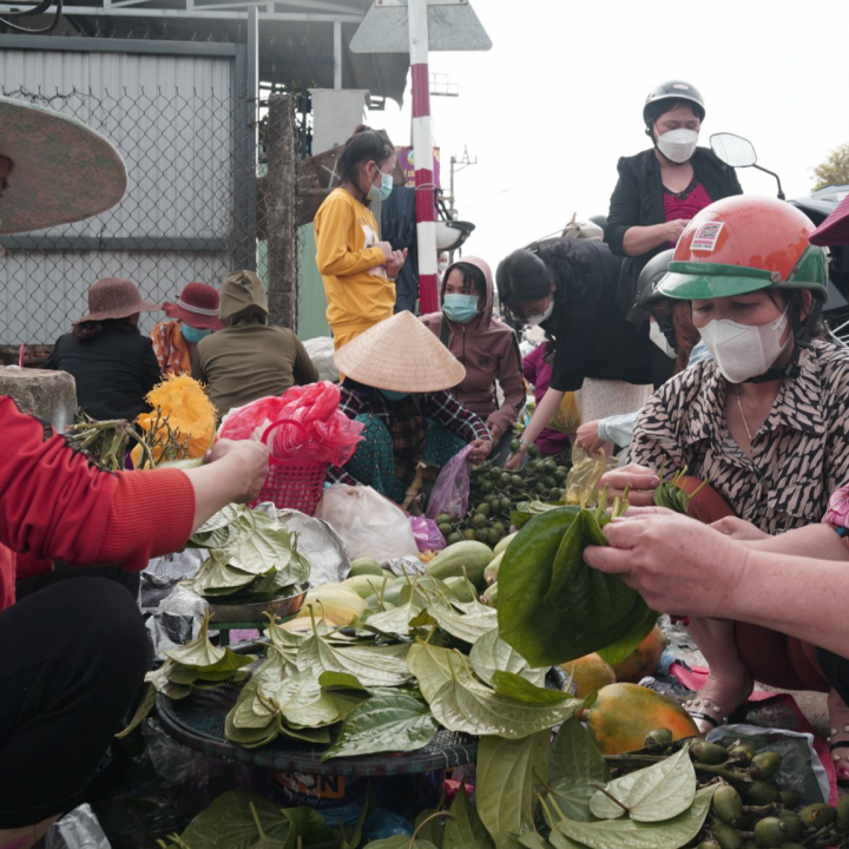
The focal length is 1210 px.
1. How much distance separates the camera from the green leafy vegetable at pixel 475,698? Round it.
1.4 meters
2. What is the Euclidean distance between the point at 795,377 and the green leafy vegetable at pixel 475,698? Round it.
0.8 meters
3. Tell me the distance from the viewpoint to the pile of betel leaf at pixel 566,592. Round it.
1.3 meters
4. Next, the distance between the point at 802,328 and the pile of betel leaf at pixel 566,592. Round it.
0.8 meters
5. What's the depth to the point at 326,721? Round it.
1.4 meters
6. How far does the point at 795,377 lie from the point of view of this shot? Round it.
1.9 meters
